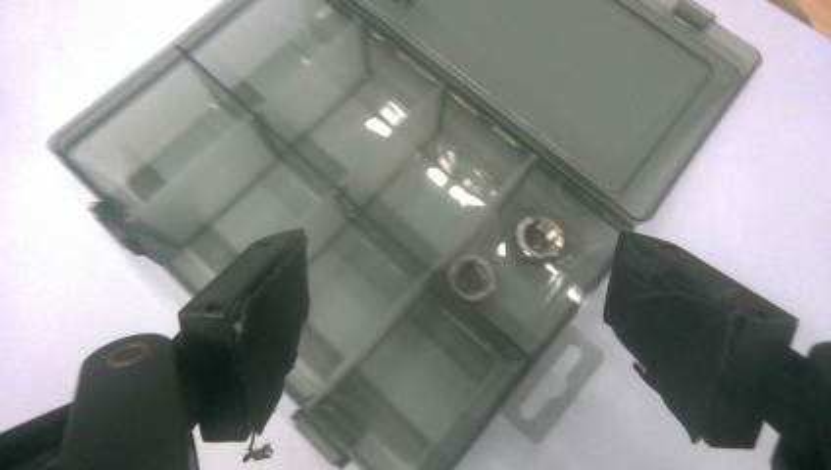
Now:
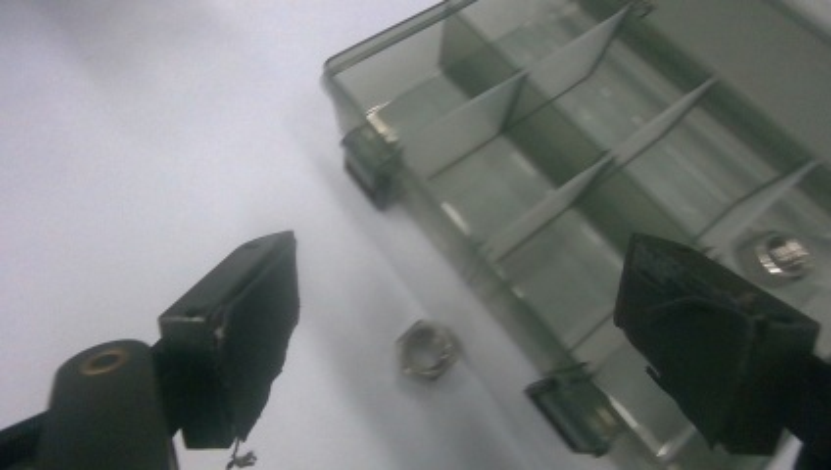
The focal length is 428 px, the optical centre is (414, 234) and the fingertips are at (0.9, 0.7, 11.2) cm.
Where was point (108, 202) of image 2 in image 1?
out of view
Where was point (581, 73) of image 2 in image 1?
[338, 93]
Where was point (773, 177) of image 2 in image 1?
[514, 169]
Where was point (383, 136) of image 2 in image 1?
[123, 203]
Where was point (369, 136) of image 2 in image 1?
[112, 206]
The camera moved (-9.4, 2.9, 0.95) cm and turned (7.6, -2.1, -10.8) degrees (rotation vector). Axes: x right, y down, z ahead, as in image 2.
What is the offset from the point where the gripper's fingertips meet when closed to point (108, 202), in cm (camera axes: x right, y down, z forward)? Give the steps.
Same point in image 1: out of view, so can't triangulate
Estimated depth ≈ 18.7 cm
Right of the camera = (x - centre x) × depth / focal length = (108 - 414) × 18.7 / 428 = -13.4 cm
Down from the camera = (y - centre y) × depth / focal length = (202 - 234) × 18.7 / 428 = -1.4 cm
Offset = (right, down, depth) - fingertips = (-13.4, -1.4, 18.7) - (0.9, 0.7, 11.2) = (-14.3, -2.1, 7.5) cm
Between the fingers? no
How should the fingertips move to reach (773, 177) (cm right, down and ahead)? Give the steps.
Same point in image 1: (514, 169)
Lens distortion: small
With the camera's turn undone = (514, 169) rotated by (-7.6, 2.1, 10.8) degrees = (535, 247)
Shift in x = 535 - 773 = -238 px
Pixels from centre = 535 - 414 = 121 px
Depth = (focal length × move right - pixels from centre × move ahead) / shift = (428 × (-9.4) - 121 × 0.95) / (-238) = (-4023.2 - 114.95) / (-238) = -4138.15 / (-238) = 17.4 cm
Right of the camera ≈ 14.8 cm
Down from the camera ≈ -2.3 cm
Offset = (right, down, depth) - fingertips = (14.8, -2.3, 17.4) - (0.9, 0.7, 11.2) = (13.9, -3.0, 6.2) cm
Between the fingers? no
